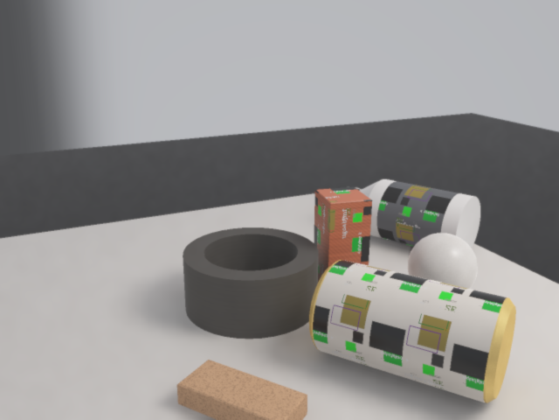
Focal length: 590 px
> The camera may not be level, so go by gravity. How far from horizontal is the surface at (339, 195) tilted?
0°
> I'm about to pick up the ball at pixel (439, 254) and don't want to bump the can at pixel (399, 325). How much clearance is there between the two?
6cm
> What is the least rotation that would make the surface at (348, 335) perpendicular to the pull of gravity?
89°
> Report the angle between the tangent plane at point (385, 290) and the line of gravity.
64°
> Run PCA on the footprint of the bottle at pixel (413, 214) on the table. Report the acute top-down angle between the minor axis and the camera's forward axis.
38°
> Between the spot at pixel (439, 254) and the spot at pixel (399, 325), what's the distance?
13cm
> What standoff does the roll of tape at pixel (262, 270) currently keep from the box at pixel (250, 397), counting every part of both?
5cm
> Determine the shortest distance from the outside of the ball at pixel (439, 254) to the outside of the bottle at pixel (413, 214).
4cm
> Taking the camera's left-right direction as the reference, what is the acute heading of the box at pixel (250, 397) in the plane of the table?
30°
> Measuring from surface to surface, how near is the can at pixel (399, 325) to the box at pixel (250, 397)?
5cm
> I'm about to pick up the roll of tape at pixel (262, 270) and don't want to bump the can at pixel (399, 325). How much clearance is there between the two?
3cm
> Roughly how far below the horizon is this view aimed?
19°
